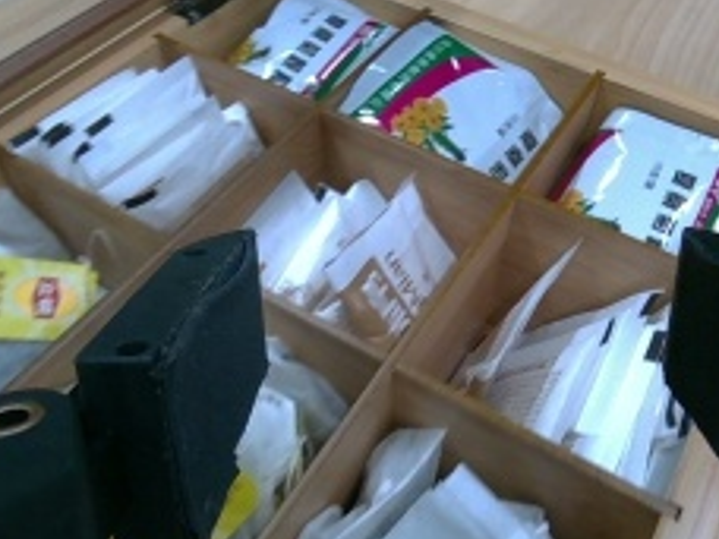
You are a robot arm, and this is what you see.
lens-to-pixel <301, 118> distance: 22.3 cm
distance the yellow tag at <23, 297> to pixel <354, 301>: 8.8 cm
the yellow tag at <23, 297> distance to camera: 19.1 cm
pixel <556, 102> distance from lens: 25.0 cm
